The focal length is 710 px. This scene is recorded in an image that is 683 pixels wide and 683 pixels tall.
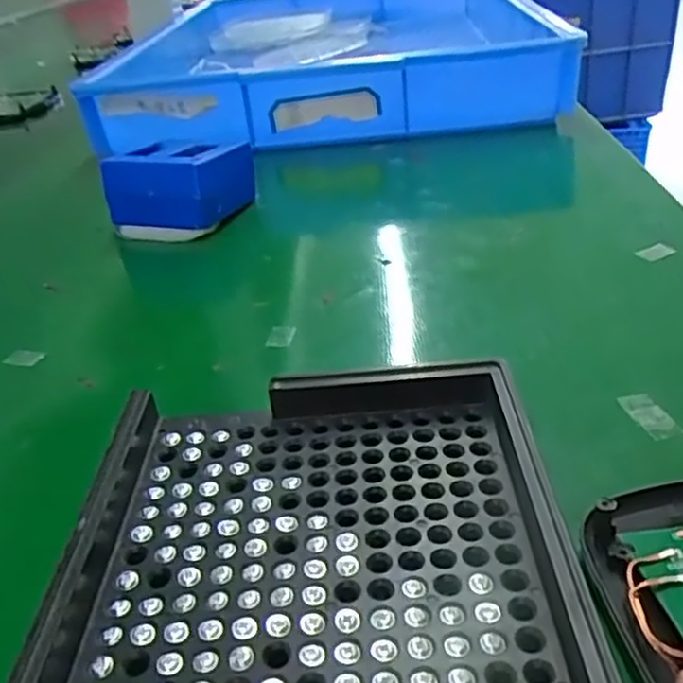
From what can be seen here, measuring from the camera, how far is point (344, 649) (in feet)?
0.386

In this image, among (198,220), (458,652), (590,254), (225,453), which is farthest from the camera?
(198,220)

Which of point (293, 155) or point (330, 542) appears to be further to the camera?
point (293, 155)

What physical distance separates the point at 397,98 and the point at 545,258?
0.535 ft

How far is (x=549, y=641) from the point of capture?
0.116 meters

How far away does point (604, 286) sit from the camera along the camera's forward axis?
251 mm

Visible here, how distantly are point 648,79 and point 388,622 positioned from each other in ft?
5.891

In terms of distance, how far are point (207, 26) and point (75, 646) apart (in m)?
0.648

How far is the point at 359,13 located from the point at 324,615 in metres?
0.703

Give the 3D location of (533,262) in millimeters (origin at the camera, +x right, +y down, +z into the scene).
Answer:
(73, -30, 270)

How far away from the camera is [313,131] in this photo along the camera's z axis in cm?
40.7

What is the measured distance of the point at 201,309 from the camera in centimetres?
65.9

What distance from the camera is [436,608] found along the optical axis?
123 mm

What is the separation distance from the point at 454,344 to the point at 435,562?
0.330 ft

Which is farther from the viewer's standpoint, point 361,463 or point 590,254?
point 590,254

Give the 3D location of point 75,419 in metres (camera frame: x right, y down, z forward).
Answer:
(-0.246, 0.072, 0.654)

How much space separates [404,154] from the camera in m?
0.418

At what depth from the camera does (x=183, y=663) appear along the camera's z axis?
0.389 ft

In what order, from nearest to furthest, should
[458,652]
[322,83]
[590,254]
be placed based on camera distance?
1. [458,652]
2. [590,254]
3. [322,83]

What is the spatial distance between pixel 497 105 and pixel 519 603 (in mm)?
333

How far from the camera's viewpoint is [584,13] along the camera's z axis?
1.531 metres

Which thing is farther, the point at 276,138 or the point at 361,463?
the point at 276,138

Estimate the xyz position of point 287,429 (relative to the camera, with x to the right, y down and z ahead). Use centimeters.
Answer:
(-1.3, 2.1, 17.0)
